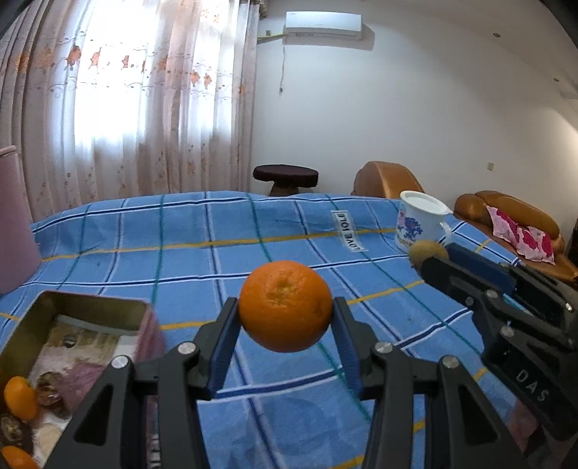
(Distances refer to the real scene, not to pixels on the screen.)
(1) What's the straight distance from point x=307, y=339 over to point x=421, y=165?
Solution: About 266.0 cm
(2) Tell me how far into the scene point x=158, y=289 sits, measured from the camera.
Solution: About 24.1 cm
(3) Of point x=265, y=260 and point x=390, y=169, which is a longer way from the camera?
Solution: Point x=390, y=169
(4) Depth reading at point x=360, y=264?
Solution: About 33.8 cm
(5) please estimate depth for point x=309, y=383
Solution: About 15.9 cm
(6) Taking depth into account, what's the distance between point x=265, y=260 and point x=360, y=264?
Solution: About 14.0 cm
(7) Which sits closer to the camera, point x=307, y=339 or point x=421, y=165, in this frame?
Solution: Point x=307, y=339
